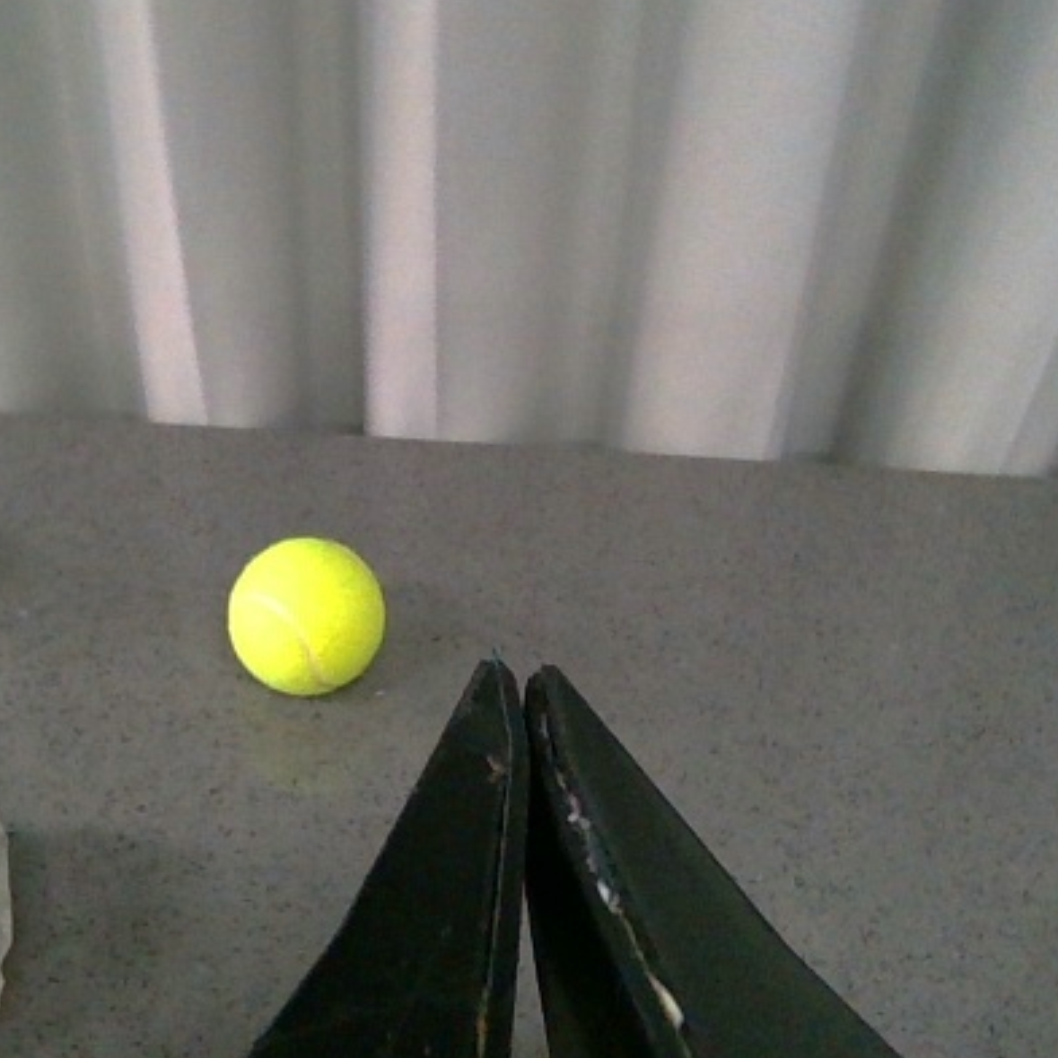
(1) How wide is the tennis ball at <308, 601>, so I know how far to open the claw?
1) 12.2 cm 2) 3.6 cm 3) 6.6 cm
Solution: 3
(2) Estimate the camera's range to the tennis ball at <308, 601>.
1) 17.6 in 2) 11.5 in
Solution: 1
